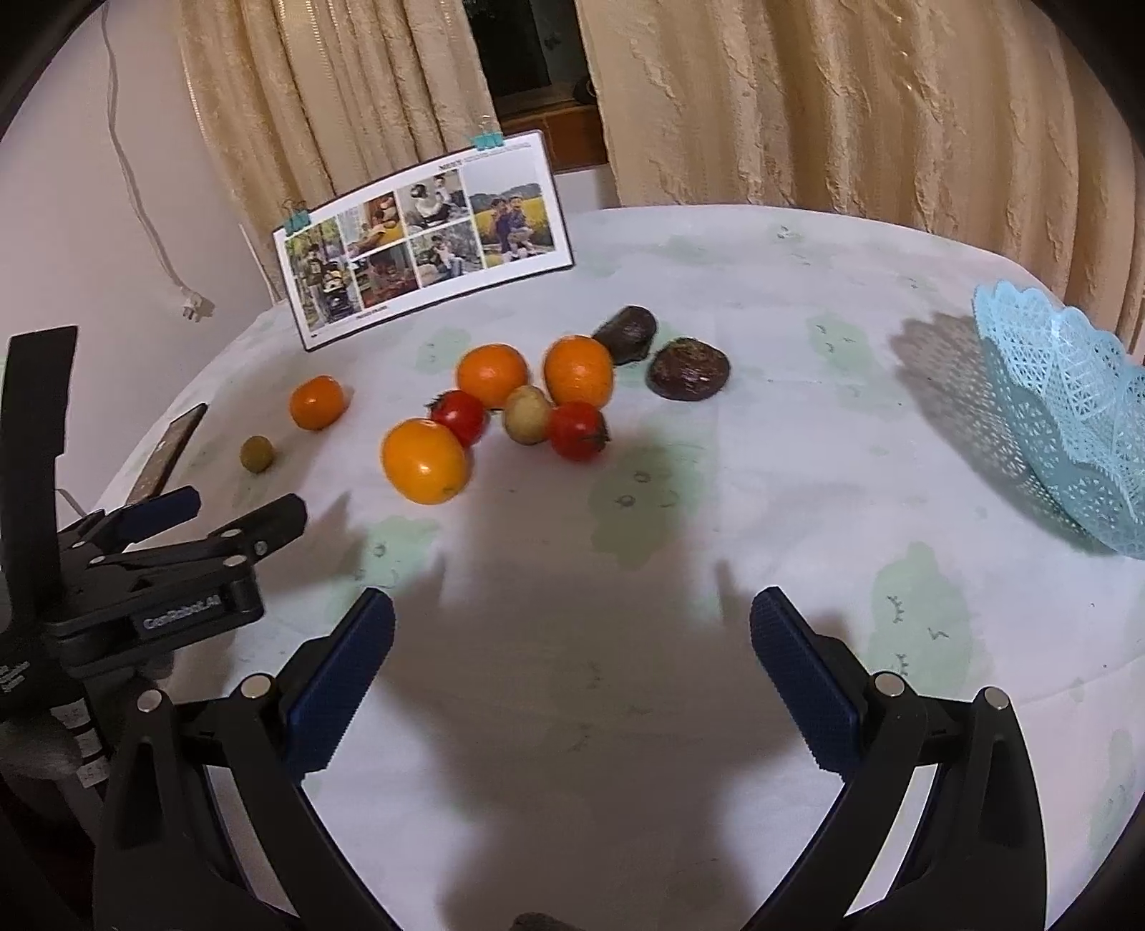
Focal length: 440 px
With the gripper fingers opening to 50 millimeters, is the dark brown fruit seen at (689, 369) too wide to fit between them? Answer in JSON.
=> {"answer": false}
right or left: where does the red tomato seen at (459, 412) have to go to get to the dark brown fruit seen at (689, 369)? Answer in JSON.
=> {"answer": "right"}
Could you work out how the dark brown fruit seen at (689, 369) must move to reach the yellowish fruit seen at (527, 412), in terms of the camera's left/right, up/down and forward/back? Report lengths in millimeters. Count right and down and forward as positive. Answer in JSON.
=> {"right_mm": -78, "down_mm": 22, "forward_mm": -2}
